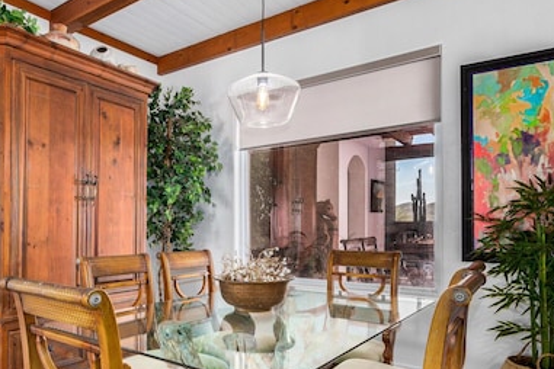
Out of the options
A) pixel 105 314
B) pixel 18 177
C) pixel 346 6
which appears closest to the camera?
pixel 105 314

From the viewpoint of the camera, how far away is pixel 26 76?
267 cm

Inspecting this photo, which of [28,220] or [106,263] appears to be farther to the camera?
[28,220]

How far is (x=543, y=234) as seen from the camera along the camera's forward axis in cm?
261

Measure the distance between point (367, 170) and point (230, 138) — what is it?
4.37 feet

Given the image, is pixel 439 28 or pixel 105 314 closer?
pixel 105 314

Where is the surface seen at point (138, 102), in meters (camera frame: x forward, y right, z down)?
(3.54, -1.13, -0.66)

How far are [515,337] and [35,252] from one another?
3.09 meters

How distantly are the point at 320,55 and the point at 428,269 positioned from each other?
1891 millimetres

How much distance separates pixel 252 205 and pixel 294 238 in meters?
0.52

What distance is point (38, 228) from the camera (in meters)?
2.65

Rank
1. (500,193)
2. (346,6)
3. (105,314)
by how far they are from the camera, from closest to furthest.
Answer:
(105,314)
(500,193)
(346,6)

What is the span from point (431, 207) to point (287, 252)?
1306 mm

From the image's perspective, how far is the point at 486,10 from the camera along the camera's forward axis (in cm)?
324

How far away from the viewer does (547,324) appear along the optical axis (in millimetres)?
2589

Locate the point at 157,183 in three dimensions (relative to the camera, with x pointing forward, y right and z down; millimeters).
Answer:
(3892, -1084, -4)

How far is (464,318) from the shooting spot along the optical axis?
63.1 inches

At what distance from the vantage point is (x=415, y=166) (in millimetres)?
3505

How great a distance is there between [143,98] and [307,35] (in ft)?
4.83

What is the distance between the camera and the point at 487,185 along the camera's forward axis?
3.06 m

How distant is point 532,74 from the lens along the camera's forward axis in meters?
3.01

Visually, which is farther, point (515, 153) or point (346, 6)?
point (346, 6)

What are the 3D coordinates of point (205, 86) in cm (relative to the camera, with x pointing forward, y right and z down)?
(441, -72, -96)
